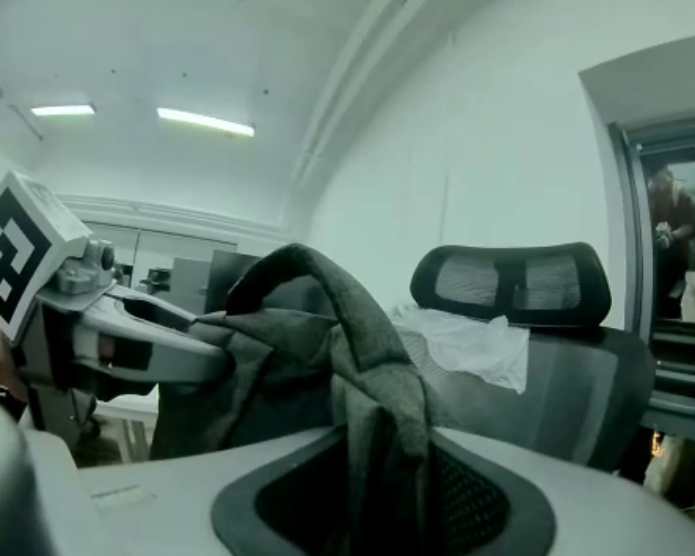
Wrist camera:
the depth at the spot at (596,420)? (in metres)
0.22 m
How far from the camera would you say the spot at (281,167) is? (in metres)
3.97 m
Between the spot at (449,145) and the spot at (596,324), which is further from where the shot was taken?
the spot at (449,145)
